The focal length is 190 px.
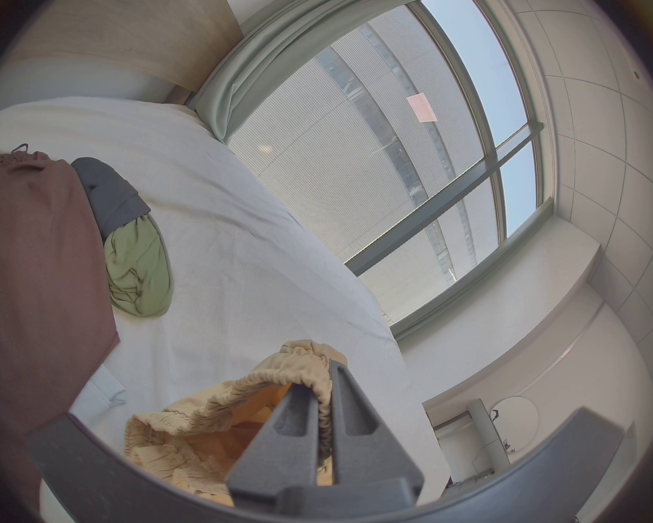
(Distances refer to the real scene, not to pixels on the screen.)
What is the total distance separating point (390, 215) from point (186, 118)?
1450mm

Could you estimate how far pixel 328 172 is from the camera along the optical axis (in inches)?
46.54

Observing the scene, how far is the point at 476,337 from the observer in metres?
1.50

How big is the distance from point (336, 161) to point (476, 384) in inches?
111.06

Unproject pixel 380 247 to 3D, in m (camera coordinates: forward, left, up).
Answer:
(1.493, -0.438, 0.119)

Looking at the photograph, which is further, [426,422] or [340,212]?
[340,212]

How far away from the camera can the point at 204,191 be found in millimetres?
436

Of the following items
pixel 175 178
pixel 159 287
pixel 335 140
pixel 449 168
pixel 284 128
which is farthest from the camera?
pixel 449 168

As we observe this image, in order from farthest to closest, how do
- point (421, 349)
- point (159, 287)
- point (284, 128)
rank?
point (421, 349), point (284, 128), point (159, 287)

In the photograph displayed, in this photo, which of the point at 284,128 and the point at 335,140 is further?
the point at 335,140

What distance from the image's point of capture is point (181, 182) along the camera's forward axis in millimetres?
366

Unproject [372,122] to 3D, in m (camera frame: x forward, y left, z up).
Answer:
(1.043, -0.302, 0.907)

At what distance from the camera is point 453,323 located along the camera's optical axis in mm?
1726

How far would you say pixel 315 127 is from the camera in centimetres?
100.5

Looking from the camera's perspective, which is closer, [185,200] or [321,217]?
[185,200]

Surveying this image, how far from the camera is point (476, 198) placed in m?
1.41

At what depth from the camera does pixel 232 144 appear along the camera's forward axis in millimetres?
936

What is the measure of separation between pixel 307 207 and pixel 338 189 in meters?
0.25

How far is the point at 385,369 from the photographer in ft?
2.41

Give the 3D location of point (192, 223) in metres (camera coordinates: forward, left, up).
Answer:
(0.337, 0.281, 0.082)

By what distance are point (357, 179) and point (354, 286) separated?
738 millimetres

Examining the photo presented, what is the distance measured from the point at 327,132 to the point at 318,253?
0.76m

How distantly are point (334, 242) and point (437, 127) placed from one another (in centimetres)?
121.2
